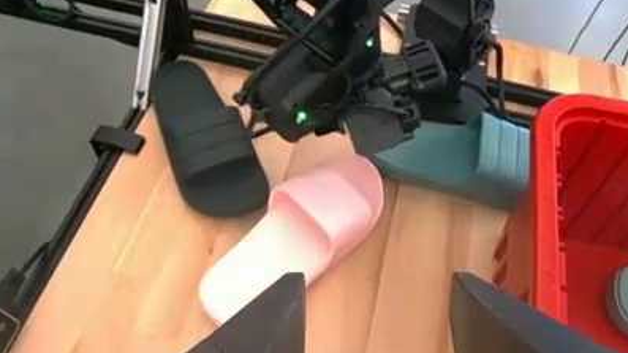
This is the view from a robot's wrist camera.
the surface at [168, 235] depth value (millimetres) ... 581
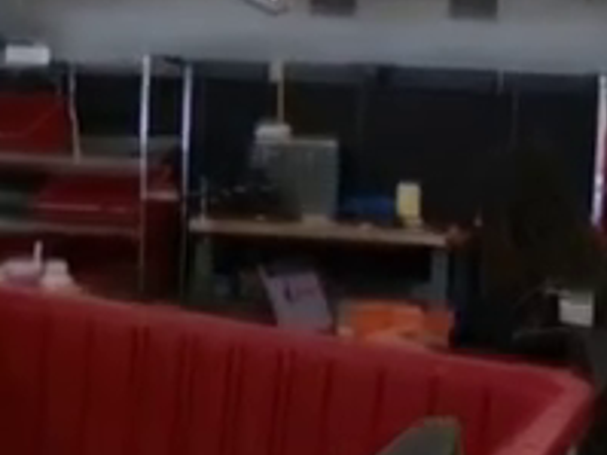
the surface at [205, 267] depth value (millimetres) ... 4981
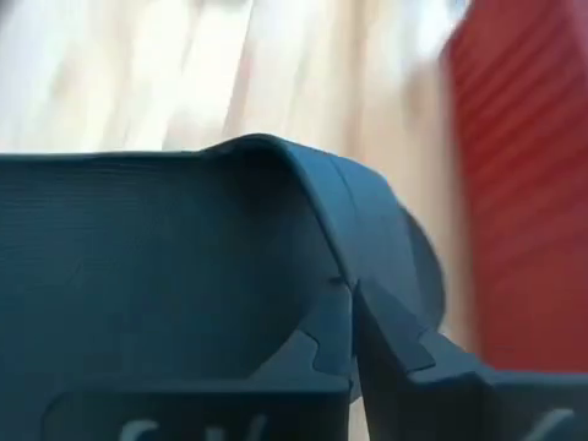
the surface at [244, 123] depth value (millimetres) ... 381
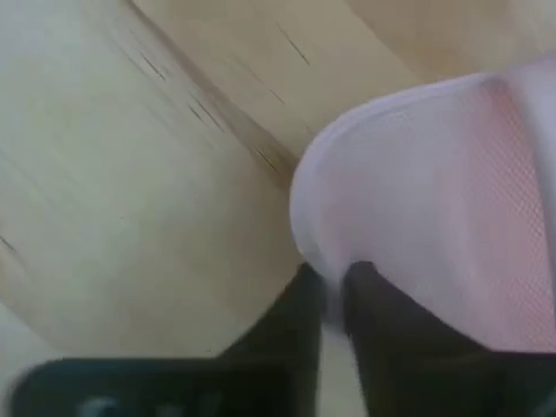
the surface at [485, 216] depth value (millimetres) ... 114
